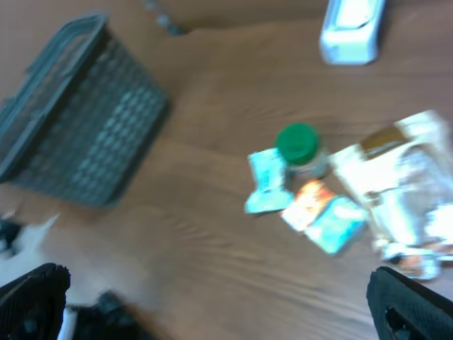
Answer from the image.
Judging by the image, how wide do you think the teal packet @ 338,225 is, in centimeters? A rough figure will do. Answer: 5cm
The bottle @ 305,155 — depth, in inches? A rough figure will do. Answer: 18in
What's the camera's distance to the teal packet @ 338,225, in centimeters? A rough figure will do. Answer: 43cm
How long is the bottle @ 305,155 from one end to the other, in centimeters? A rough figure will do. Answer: 9cm
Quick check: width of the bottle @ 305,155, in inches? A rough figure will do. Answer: 2in
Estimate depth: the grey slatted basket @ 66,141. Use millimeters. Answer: 635mm
